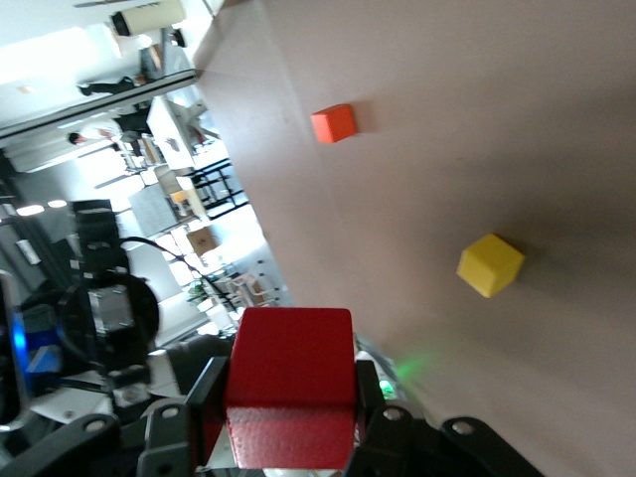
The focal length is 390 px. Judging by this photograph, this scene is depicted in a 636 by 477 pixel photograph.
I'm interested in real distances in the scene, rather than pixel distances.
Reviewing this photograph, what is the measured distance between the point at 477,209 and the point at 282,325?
15.41 inches

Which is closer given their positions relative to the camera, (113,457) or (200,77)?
(113,457)

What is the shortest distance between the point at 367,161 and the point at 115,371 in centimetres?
51.2

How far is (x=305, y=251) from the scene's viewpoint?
1.216m

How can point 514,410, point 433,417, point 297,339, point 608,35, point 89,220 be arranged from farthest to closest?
1. point 433,417
2. point 514,410
3. point 608,35
4. point 89,220
5. point 297,339

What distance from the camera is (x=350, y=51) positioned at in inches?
22.41

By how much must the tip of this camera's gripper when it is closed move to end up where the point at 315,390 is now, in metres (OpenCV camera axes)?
(0.009, -0.004, -0.021)

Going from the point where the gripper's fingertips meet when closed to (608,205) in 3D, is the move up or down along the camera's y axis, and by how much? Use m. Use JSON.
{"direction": "up", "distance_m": 0.091}

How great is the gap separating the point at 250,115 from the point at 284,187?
8.75 inches

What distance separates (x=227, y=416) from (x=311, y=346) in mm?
42

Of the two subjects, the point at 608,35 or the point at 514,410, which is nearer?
the point at 608,35

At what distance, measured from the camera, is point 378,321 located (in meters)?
0.956

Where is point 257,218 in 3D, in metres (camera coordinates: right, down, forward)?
(-0.258, -0.091, 1.587)

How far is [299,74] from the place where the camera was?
73.4 centimetres

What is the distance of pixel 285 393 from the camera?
0.142 m

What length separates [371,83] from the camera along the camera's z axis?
56.2cm

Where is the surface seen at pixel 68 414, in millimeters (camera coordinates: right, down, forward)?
(-179, 124, 270)

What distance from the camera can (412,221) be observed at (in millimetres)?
628

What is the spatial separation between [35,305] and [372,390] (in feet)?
0.929

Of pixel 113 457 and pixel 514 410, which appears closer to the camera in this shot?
pixel 113 457

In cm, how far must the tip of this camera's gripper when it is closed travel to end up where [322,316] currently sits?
3.0

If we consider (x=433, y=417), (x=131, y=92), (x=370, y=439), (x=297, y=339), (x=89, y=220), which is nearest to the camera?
(x=370, y=439)

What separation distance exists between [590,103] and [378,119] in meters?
0.308

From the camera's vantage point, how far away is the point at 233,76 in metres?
1.069

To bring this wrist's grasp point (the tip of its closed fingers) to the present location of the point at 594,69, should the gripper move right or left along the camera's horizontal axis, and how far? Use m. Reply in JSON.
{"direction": "right", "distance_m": 0.232}

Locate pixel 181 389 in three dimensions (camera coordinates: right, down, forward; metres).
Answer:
(-0.103, 0.111, 0.284)

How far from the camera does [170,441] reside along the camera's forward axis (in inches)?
4.04
